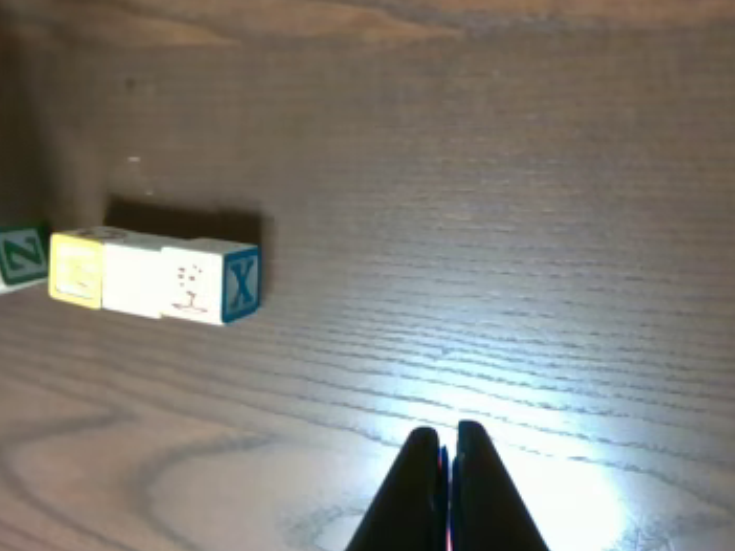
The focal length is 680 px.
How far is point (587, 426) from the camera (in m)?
0.268
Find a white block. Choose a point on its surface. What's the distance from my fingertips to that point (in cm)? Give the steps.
Where the fingertips would meet: at (434, 481), depth ≈ 9.5 cm
White block: at (212, 267), depth ≈ 27.9 cm
Forward = object depth - fingertip depth = 27.9 - 9.5 = 18.4 cm
Right of the fingertips ≈ -9.1 cm
Down from the fingertips ≈ -2.0 cm
Straight-line distance = sqrt(forward^2 + right^2 + down^2) = sqrt(18.4^2 + (-9.1)^2 + (-2.0)^2) = 20.6 cm
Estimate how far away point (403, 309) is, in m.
0.287
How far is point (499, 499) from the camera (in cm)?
7.0
